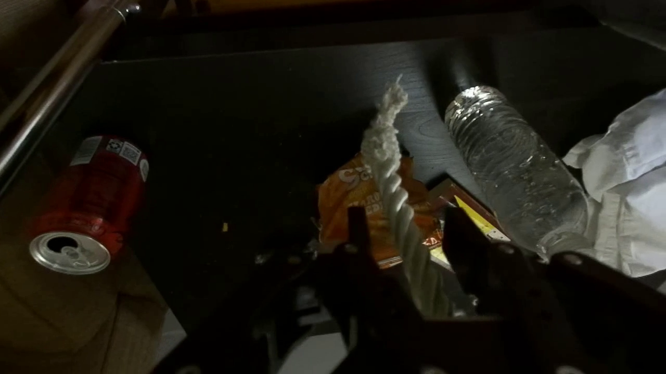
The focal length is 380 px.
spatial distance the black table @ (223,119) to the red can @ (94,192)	12.8 centimetres.
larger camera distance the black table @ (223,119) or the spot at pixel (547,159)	The black table @ (223,119).
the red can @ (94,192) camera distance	30.7 centimetres.
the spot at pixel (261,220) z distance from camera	47.1 centimetres.
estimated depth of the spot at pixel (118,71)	32.7 centimetres.
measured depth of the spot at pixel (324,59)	34.2 centimetres.
